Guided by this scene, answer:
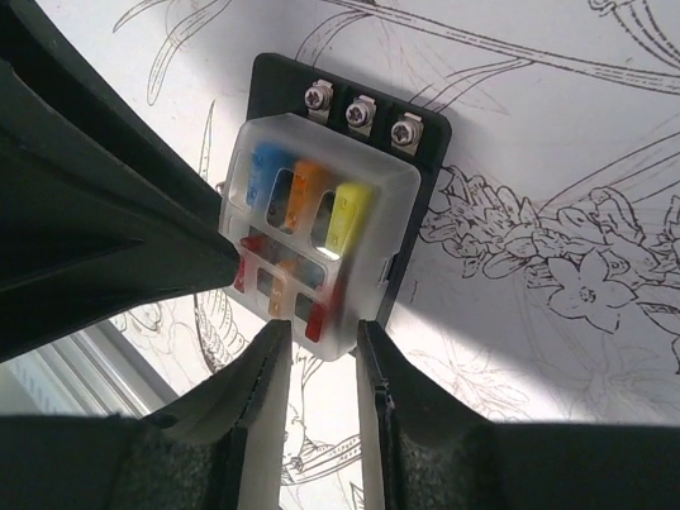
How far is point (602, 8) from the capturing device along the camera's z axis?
11.0 cm

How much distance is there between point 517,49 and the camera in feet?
0.398

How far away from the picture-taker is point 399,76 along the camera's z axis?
141 millimetres

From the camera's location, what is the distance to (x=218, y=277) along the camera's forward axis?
0.141 meters

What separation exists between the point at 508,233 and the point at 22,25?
0.122 m

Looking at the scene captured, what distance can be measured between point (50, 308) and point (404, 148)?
0.331 ft

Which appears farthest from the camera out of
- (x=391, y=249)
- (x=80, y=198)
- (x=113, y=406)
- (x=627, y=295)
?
(x=113, y=406)

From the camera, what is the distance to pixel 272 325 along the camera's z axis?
13.3cm

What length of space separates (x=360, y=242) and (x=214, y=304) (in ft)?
0.370

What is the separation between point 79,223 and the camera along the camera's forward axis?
0.106 meters

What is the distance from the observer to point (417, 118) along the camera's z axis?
5.33 inches

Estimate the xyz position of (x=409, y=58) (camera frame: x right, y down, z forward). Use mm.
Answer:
(19, -53, 137)

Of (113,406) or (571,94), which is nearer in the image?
(571,94)

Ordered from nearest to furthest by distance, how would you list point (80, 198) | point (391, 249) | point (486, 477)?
point (486, 477), point (80, 198), point (391, 249)

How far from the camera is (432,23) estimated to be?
131mm

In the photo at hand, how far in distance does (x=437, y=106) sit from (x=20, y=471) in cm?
12.8

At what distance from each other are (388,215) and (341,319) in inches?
1.23

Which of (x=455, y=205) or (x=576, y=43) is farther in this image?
(x=455, y=205)

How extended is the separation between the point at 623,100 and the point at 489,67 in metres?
0.032

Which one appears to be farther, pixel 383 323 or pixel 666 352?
pixel 383 323

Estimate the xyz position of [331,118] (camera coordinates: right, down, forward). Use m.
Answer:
(-0.003, -0.041, 0.150)

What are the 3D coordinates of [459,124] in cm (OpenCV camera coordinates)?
(3.2, -3.5, 13.5)

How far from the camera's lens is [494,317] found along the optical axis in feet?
0.474
